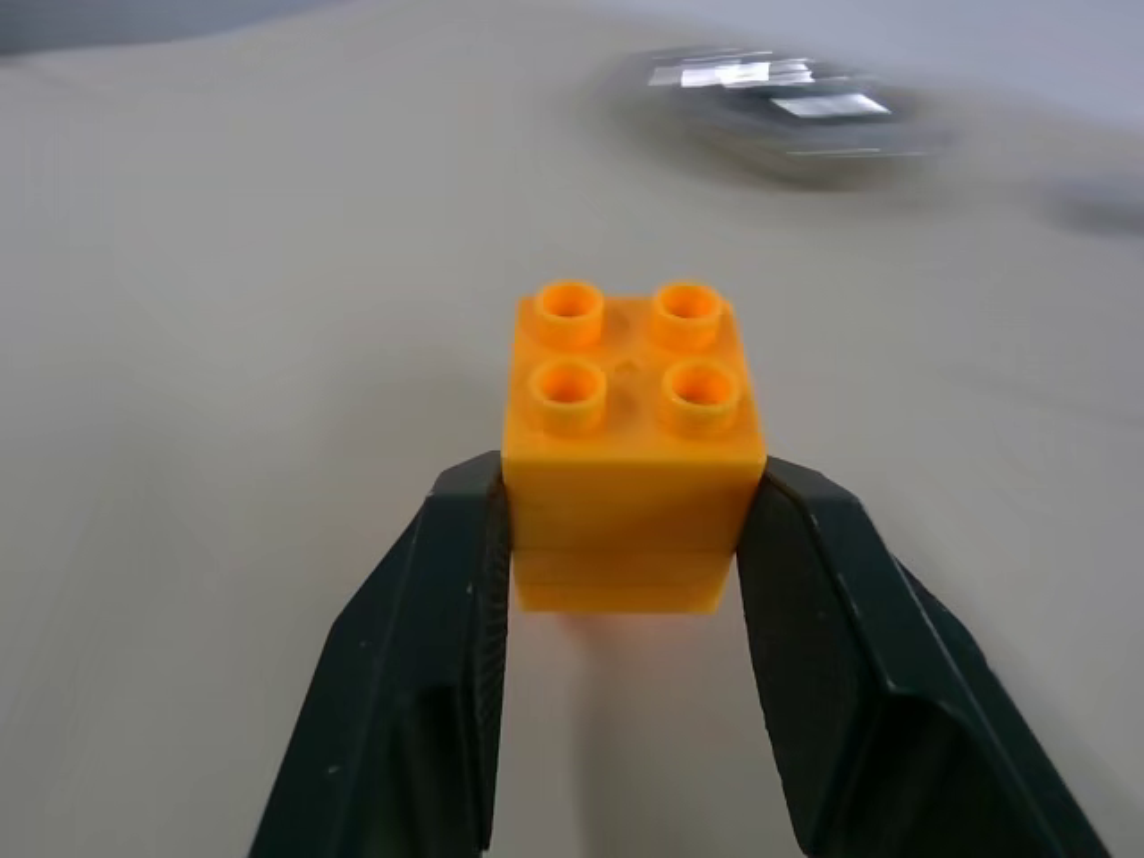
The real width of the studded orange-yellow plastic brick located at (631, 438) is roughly 31 millimetres.
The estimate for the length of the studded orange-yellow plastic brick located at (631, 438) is 48 millimetres.
